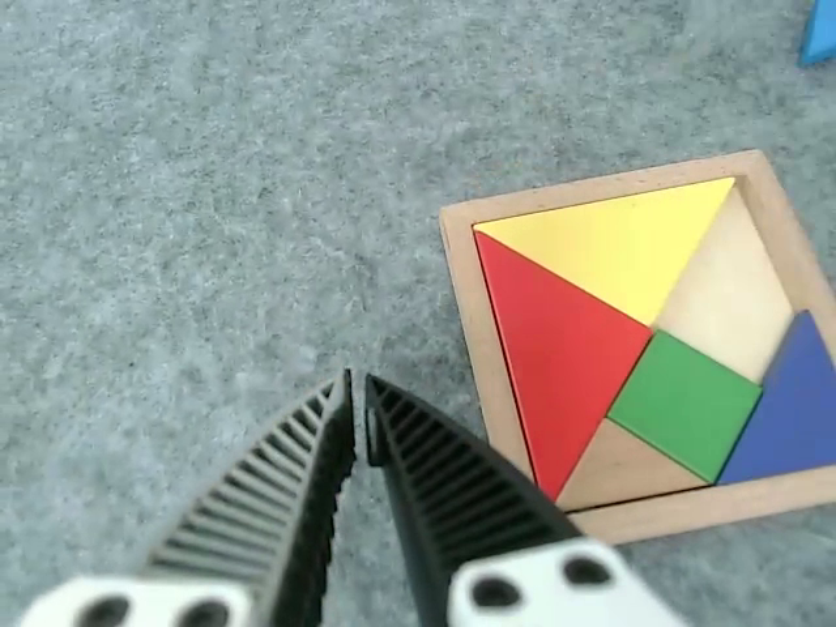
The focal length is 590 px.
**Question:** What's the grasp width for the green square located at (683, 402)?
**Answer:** 35 mm.

